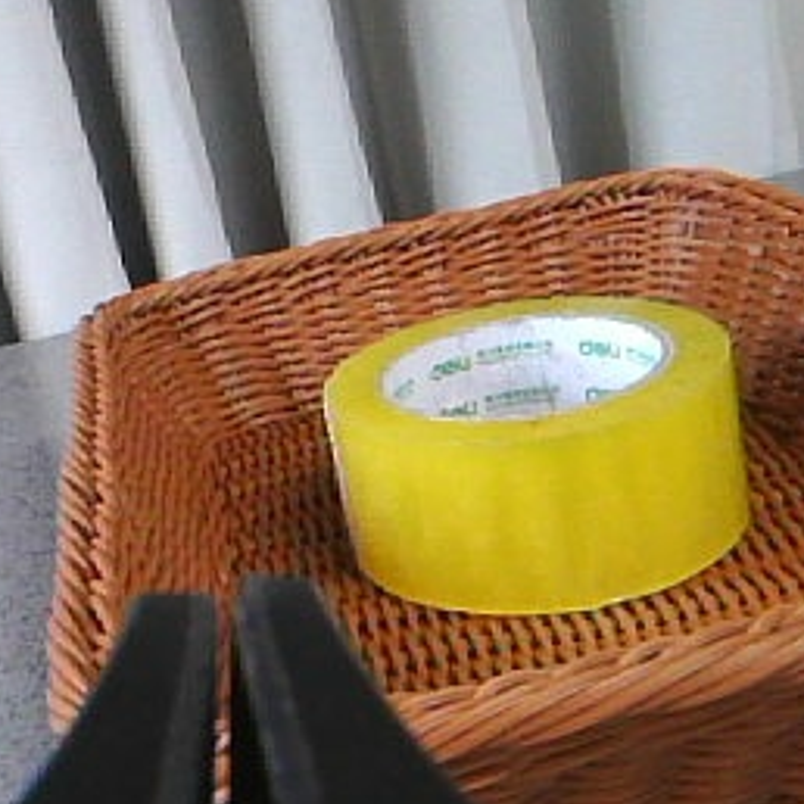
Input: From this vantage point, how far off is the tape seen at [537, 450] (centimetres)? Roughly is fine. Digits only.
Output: 38
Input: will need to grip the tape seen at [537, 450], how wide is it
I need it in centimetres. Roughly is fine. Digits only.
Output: 11
